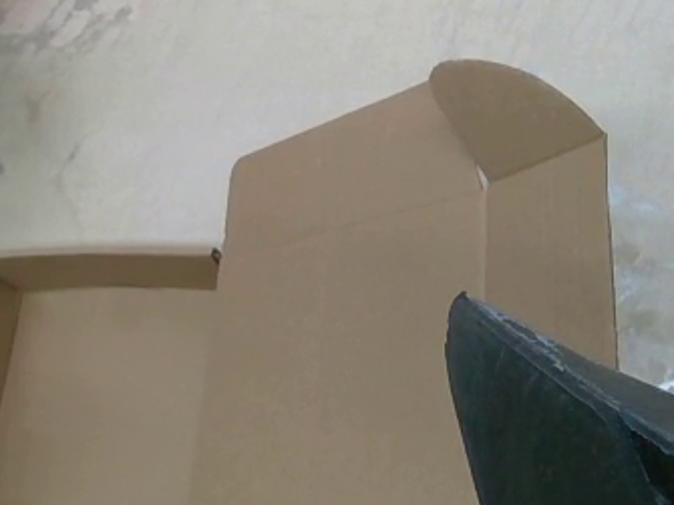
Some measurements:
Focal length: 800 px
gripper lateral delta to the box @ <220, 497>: 0.1 cm right
